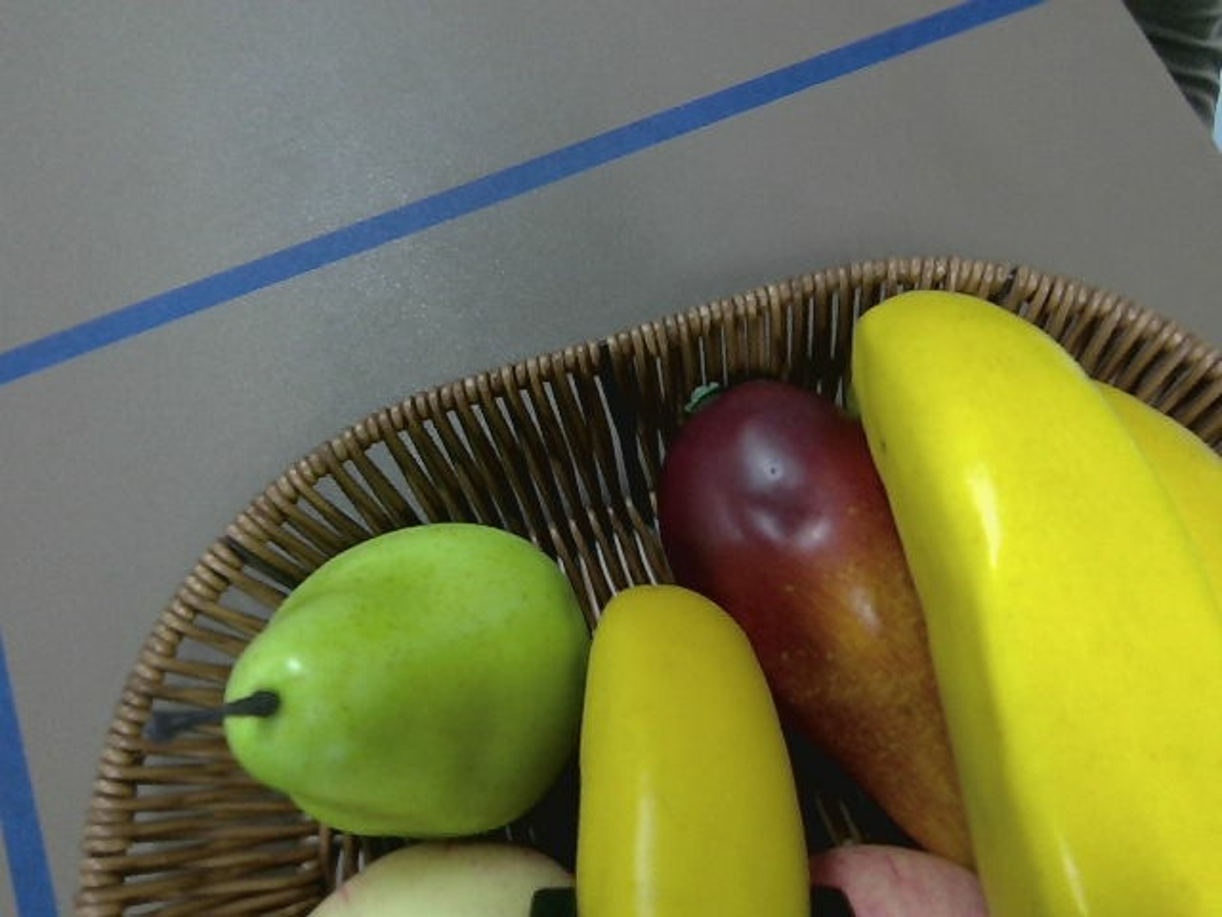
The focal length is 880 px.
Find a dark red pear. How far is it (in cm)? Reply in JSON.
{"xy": [802, 554], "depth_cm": 18.4}
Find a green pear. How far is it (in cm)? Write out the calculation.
Pixel: (411, 671)
Endpoints: (385, 836), (424, 525)
Apparent size = sqrt((424 - 385)^2 + (836 - 525)^2) = 313 px
Physical size: about 6.4 cm
Distance = focal length * physical size / apparent size = 880 * 6.4 / 313 = 18.0 cm
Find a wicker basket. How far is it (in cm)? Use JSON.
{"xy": [478, 438], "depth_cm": 22.6}
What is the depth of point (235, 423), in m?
0.265
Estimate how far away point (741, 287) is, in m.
0.273
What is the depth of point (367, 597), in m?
0.175
